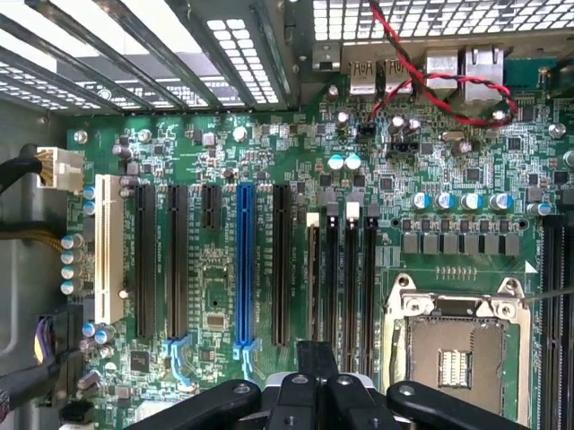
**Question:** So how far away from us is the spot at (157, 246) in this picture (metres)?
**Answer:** 0.213

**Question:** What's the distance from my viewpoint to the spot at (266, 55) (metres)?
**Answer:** 0.133

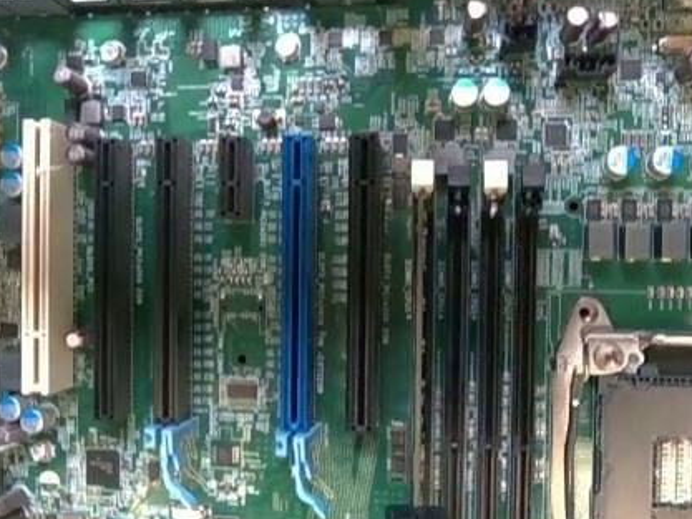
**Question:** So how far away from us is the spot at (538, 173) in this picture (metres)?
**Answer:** 0.180

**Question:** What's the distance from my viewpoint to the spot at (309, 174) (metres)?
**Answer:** 0.200

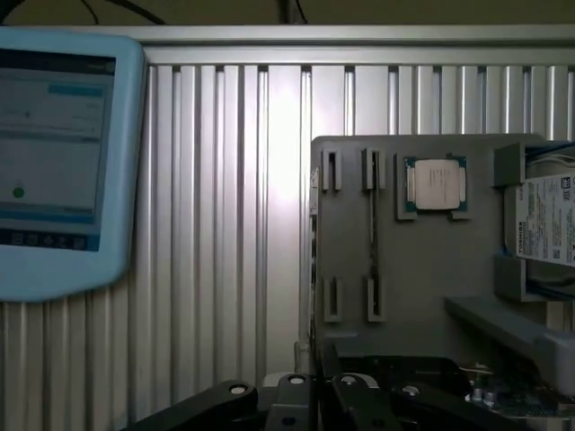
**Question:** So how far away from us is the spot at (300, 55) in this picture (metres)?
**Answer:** 0.322

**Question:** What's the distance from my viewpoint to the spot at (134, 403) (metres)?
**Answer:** 0.326

